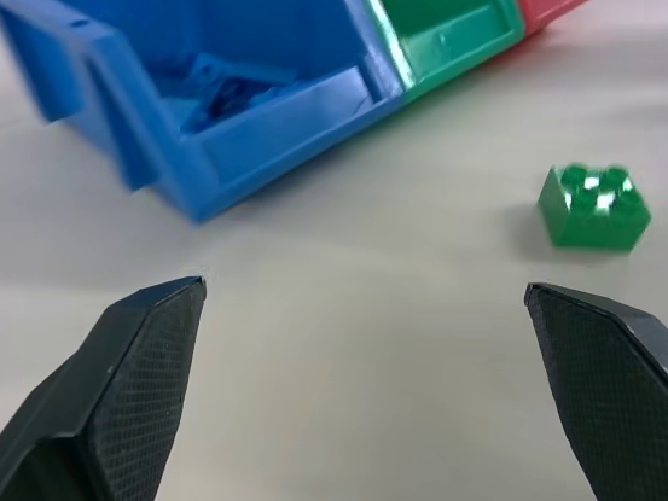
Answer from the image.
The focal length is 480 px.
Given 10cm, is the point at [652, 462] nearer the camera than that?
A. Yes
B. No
A. Yes
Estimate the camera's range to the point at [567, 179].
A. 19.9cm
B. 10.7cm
A. 19.9cm
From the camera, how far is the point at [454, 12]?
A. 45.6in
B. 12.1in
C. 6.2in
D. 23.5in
B. 12.1in
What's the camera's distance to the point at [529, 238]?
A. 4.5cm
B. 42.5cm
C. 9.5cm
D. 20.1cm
D. 20.1cm
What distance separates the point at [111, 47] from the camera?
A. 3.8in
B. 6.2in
B. 6.2in
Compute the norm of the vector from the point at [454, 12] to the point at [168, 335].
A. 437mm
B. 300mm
B. 300mm
